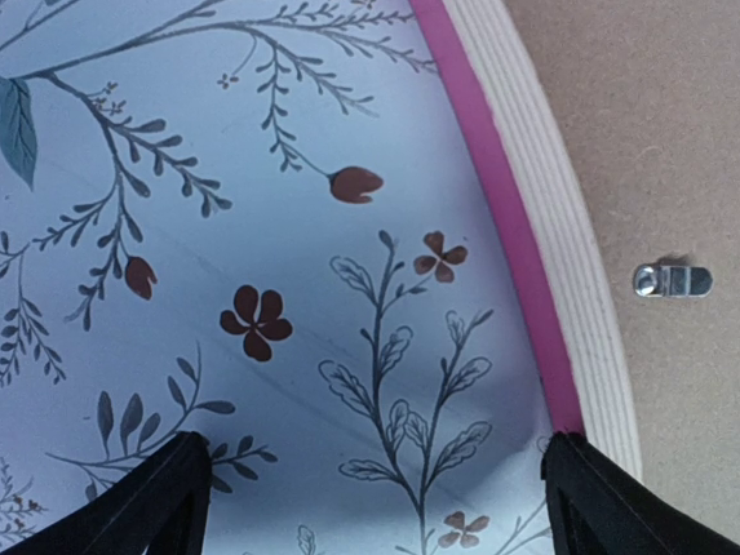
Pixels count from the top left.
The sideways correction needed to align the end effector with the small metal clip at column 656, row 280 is 0.07 metres right.
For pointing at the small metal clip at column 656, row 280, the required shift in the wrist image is up.
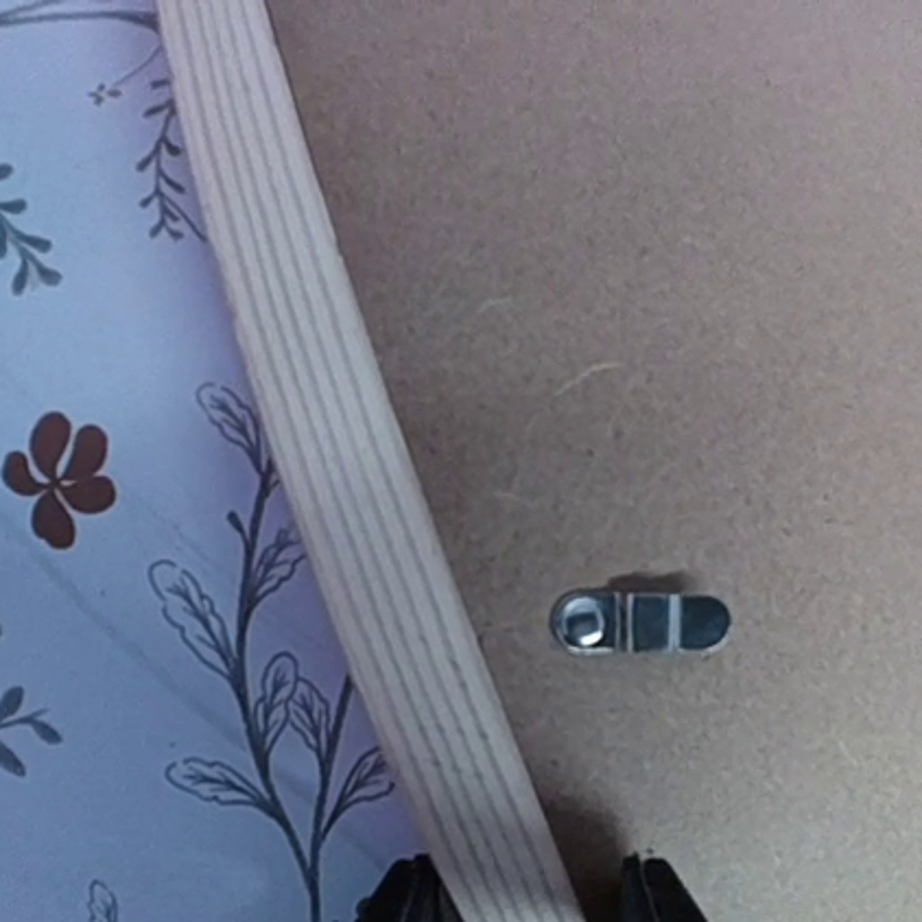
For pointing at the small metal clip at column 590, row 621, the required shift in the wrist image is up.
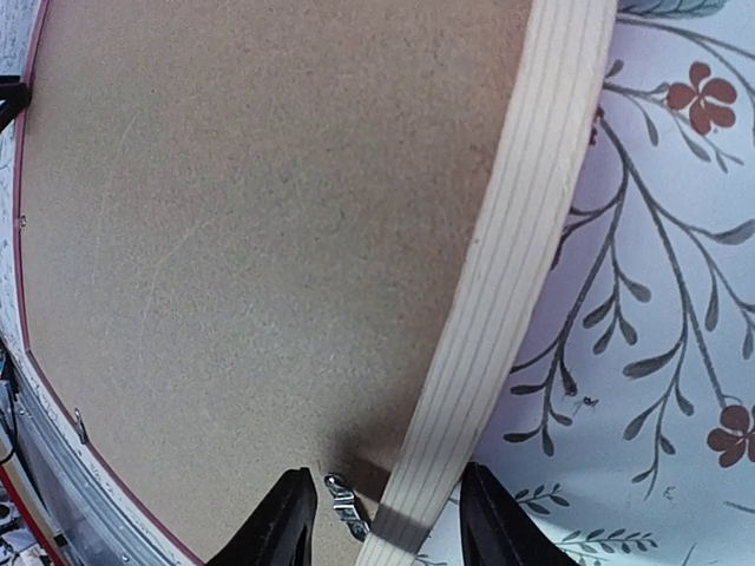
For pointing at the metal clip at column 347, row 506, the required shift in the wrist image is down.
